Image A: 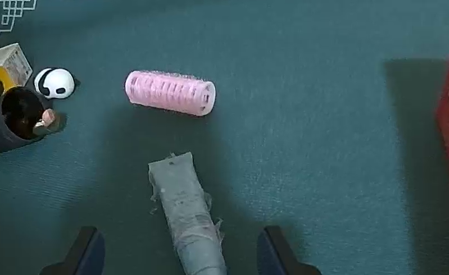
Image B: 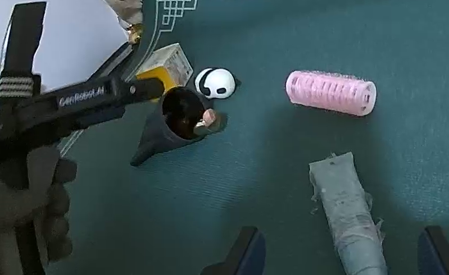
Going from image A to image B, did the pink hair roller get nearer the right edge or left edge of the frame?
Right edge.

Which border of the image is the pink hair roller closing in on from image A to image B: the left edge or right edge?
Right edge.

